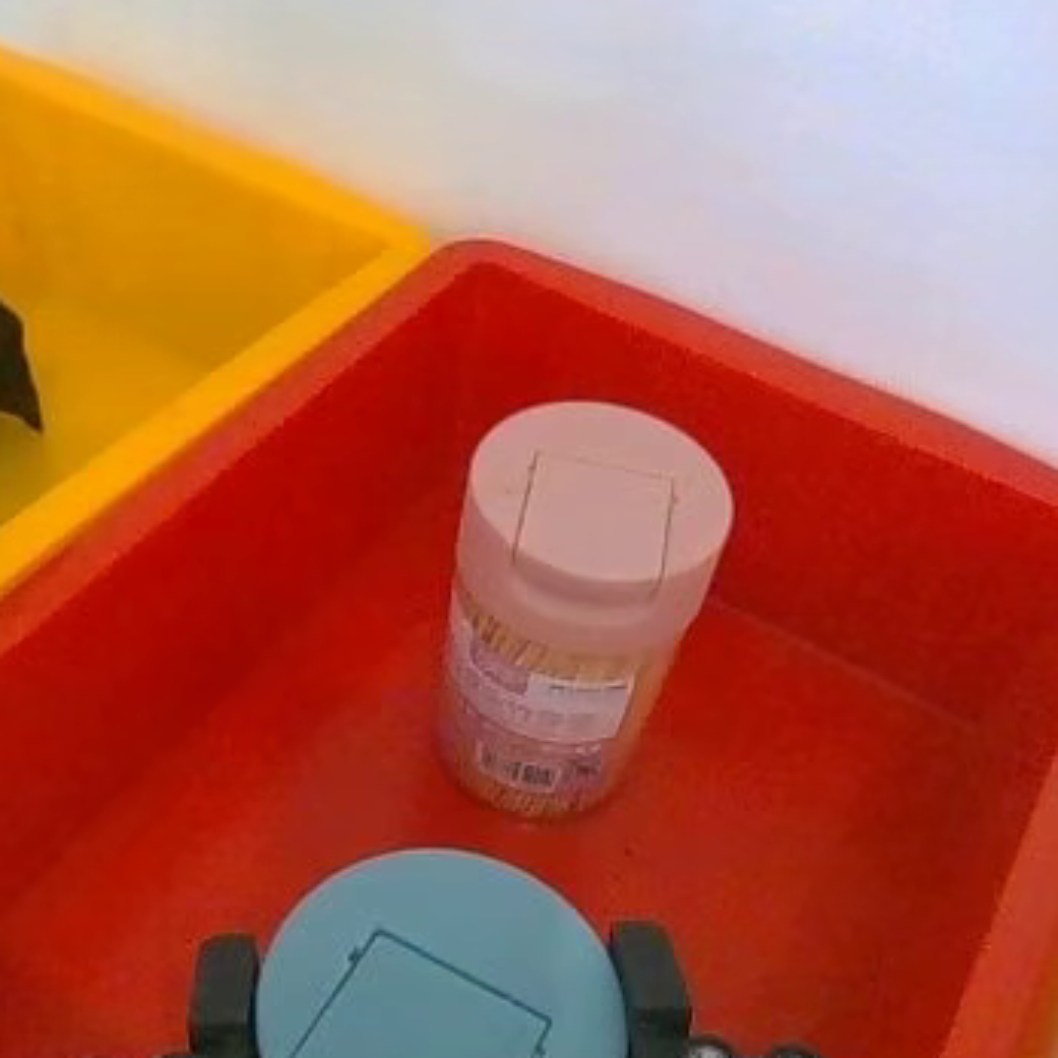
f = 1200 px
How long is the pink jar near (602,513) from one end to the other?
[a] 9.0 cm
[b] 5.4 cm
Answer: a
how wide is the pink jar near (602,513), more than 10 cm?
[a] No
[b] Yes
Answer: a
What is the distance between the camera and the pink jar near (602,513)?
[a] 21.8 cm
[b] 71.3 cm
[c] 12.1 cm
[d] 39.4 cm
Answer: a
